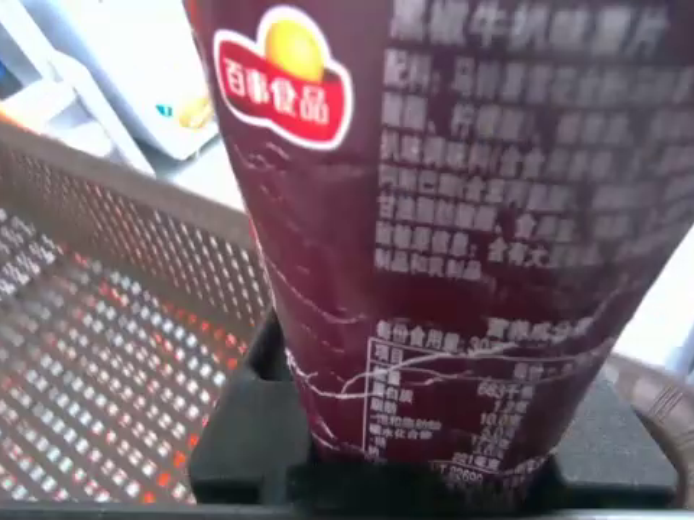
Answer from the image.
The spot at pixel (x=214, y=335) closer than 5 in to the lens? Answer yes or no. no
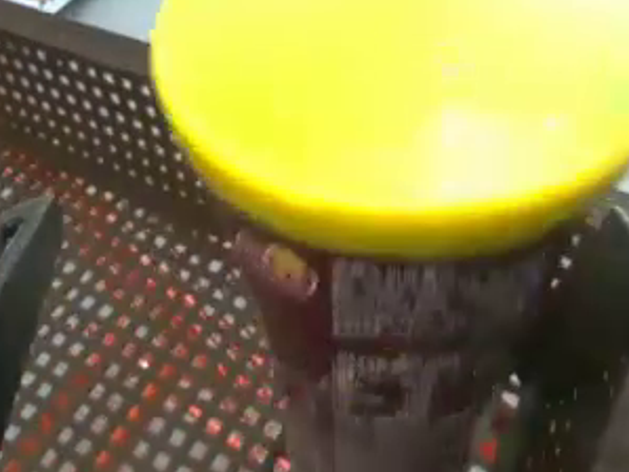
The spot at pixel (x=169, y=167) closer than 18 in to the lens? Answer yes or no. yes
